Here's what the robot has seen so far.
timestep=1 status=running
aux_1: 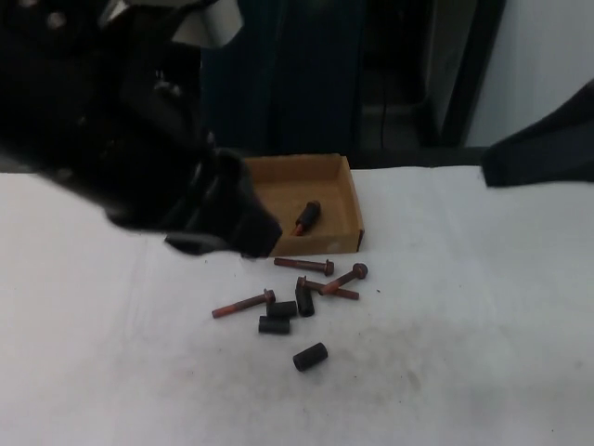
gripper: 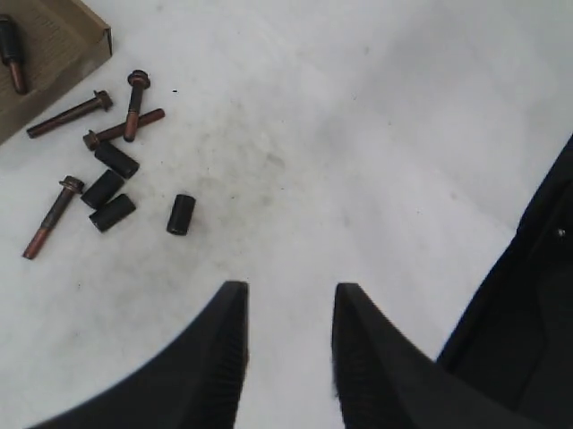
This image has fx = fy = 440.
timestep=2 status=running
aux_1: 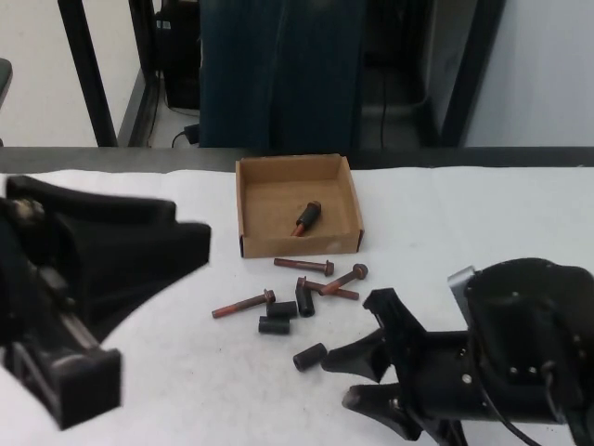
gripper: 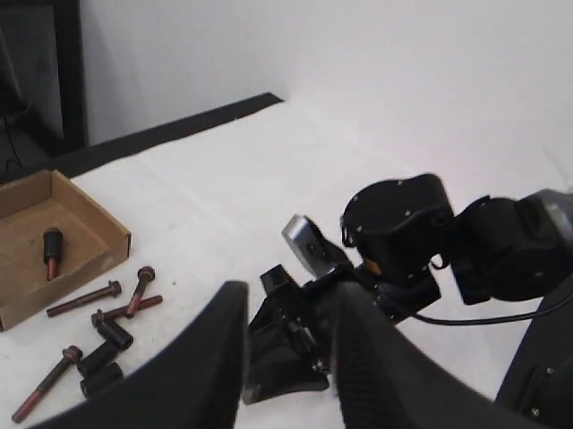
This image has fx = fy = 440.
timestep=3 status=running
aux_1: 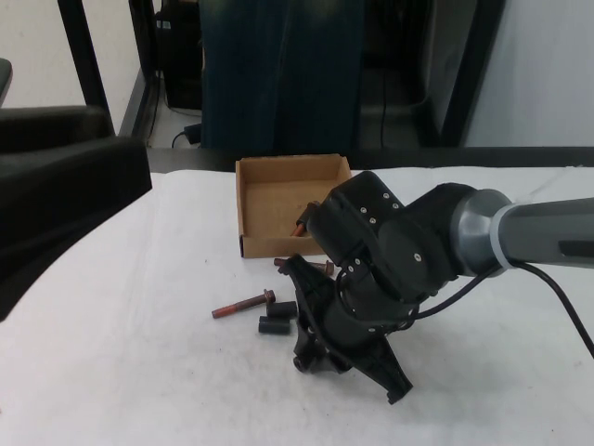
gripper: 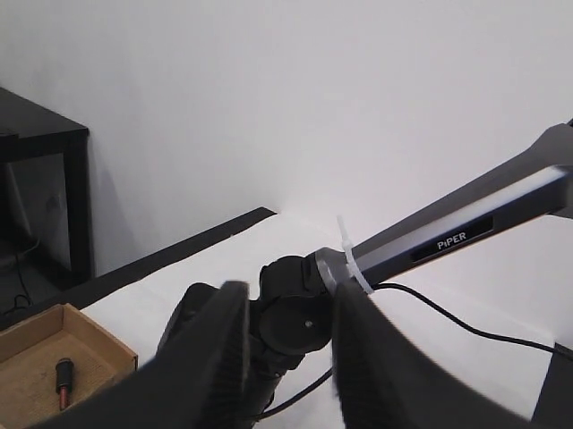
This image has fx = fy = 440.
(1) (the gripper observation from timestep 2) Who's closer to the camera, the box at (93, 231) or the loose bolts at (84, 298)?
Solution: loose bolts
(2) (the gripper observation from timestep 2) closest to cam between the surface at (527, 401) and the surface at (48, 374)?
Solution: surface at (48, 374)
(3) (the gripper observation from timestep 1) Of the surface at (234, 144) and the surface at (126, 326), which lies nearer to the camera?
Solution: surface at (126, 326)
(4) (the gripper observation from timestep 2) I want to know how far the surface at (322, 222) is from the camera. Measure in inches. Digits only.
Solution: 26.3
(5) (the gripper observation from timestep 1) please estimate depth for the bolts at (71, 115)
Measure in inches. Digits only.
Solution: 15.2
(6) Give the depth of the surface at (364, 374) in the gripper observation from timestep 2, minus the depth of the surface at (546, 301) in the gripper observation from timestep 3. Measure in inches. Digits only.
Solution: -25.0
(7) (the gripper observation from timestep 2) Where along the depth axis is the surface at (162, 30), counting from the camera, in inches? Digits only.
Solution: 44.5
